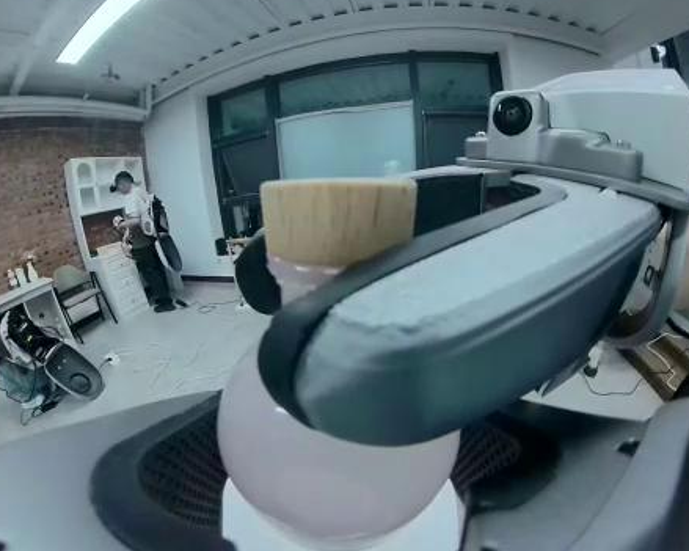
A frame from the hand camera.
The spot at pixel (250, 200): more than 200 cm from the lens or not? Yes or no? yes
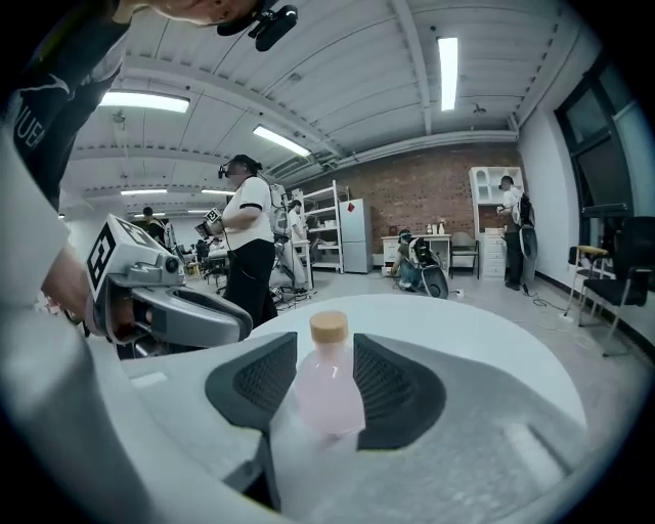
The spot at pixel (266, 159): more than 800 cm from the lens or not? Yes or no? no
